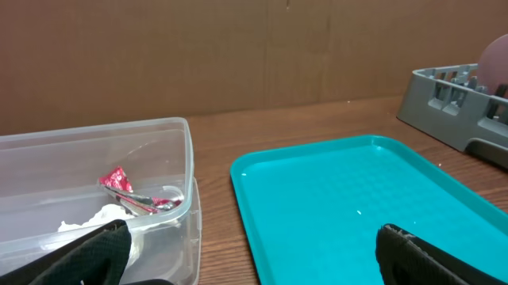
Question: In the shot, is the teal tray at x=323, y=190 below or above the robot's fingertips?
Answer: above

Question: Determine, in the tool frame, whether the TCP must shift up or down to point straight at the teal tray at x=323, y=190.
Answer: down

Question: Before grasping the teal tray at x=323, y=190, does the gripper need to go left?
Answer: no

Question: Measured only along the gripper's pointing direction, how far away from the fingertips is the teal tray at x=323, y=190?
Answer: 22.9 centimeters

